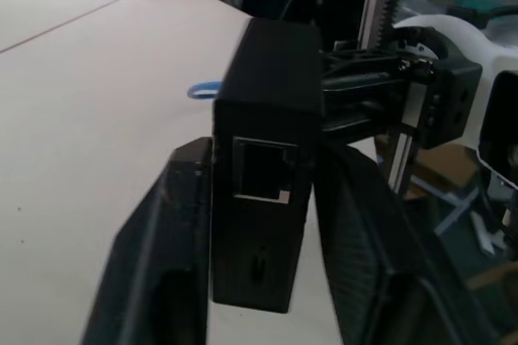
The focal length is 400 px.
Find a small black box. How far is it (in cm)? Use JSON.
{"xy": [269, 101], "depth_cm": 7.9}
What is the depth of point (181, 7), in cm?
61.1
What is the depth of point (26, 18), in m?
0.41
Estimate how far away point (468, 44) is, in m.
0.17
